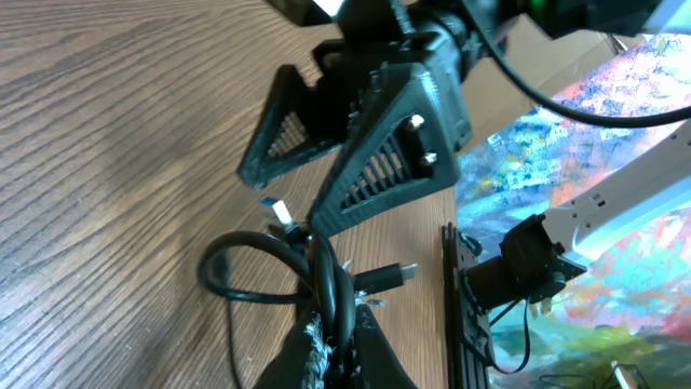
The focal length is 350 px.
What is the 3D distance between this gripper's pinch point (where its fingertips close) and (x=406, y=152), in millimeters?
95

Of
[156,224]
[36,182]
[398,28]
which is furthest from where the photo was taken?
[156,224]

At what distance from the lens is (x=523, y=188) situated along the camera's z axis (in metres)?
1.02

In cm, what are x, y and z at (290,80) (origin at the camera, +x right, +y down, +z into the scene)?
(-3.4, -7.1, 21.7)

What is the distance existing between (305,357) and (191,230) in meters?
0.22

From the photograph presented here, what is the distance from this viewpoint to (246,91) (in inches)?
15.87

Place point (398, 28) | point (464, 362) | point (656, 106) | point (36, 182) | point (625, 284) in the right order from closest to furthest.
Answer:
point (398, 28) < point (36, 182) < point (464, 362) < point (656, 106) < point (625, 284)

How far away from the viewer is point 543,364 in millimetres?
1389

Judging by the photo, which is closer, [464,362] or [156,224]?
[156,224]

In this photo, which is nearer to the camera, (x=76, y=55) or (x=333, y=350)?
(x=333, y=350)

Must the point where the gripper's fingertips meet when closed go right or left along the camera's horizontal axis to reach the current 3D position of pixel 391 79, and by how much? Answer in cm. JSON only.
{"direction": "right", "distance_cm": 2.0}

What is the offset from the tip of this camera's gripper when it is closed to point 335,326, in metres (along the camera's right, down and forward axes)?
(-0.002, -0.004, -0.017)

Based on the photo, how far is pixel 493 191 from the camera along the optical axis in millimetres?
1042

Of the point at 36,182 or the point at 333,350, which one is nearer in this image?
the point at 333,350

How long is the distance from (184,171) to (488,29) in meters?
0.24

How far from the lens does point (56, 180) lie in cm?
20.5

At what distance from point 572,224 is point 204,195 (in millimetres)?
387

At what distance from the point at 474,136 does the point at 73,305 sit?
3.091ft

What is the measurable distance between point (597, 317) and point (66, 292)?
1507mm

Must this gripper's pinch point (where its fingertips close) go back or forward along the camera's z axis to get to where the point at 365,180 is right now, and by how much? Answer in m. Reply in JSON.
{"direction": "forward", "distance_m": 0.069}

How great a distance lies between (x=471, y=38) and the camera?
0.668 feet

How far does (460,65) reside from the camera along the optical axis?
0.20 metres

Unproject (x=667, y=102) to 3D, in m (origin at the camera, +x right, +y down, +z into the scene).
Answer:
(0.769, -0.223, 0.833)

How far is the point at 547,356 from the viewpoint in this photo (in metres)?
1.36

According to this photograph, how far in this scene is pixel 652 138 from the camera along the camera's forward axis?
87.6 centimetres

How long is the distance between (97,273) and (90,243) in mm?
19

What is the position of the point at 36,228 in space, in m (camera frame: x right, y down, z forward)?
(-0.166, 0.018, 0.186)
